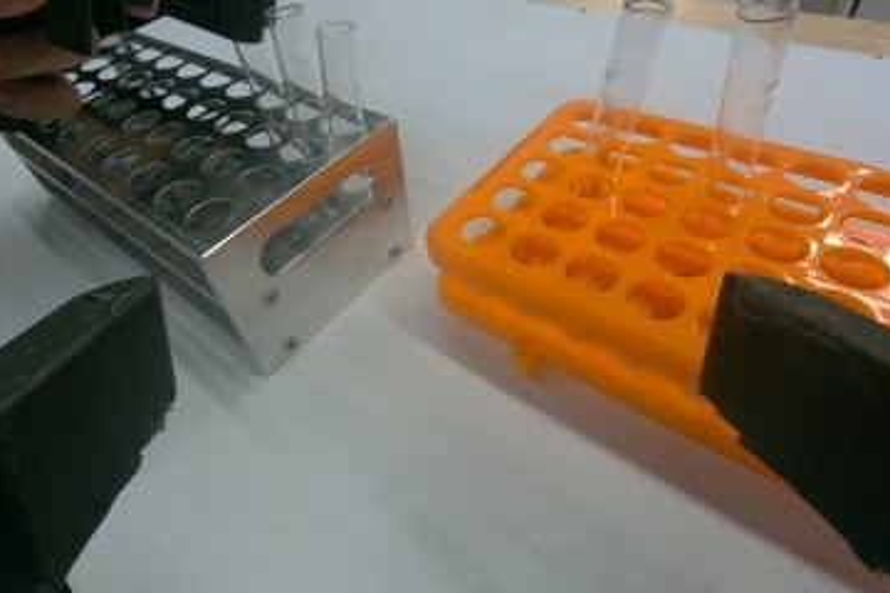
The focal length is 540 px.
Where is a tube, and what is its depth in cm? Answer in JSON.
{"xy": [737, 144], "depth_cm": 18.8}
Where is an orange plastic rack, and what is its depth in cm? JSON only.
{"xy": [582, 265], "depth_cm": 19.3}
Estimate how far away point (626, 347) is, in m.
0.172
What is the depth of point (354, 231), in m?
0.240
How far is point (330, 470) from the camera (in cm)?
20.4
